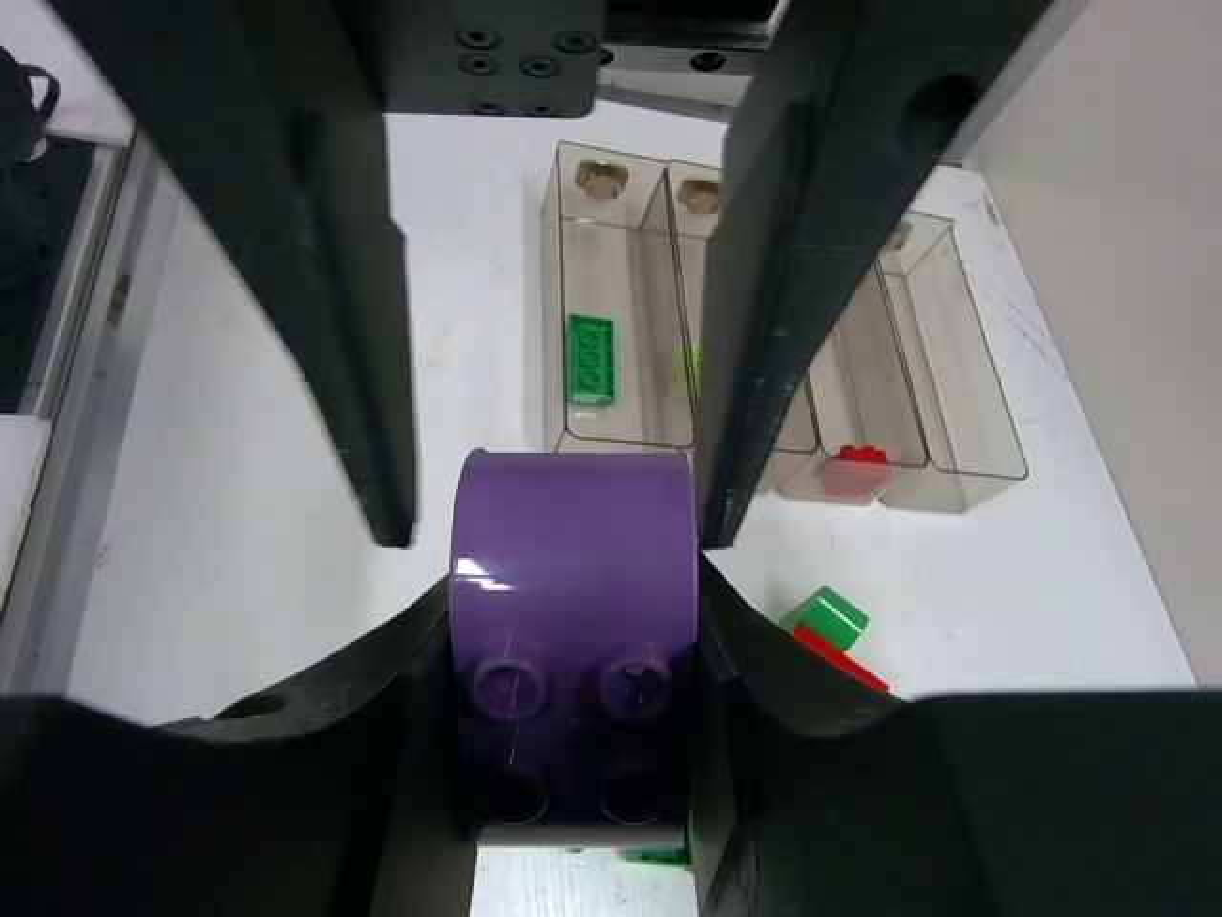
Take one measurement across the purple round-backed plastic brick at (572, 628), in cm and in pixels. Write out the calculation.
Physical size: about 5.8 cm
Edge pixels: (572, 455), (572, 845)
Size in pixels = 845 - 455 = 390 px
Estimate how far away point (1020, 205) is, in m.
0.70
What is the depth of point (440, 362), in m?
0.48
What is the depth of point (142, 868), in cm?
4.0
